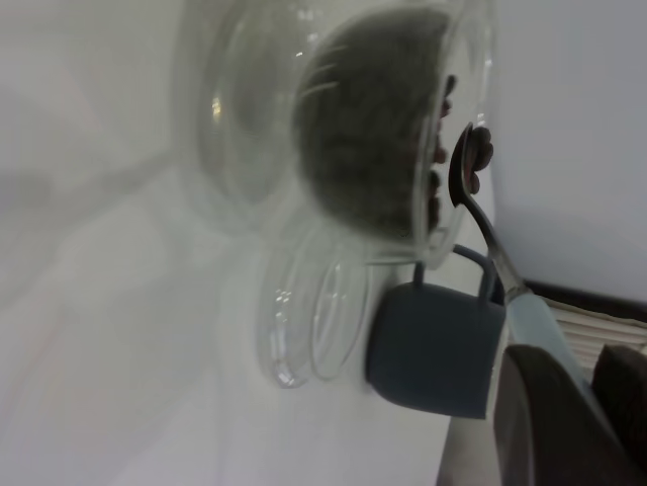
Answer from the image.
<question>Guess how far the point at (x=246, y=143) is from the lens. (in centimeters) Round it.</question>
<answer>About 24 cm from the camera.</answer>
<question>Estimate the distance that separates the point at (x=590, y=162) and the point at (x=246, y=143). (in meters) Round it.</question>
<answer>Best guess: 0.74 m.</answer>
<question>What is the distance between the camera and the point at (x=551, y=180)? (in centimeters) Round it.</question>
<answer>Somewhere near 92 cm.</answer>
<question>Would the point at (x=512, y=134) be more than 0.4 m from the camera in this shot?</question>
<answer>Yes</answer>
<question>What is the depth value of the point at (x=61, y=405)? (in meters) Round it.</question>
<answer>The point at (x=61, y=405) sits about 0.18 m away.</answer>
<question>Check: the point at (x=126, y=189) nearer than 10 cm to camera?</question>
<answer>No</answer>
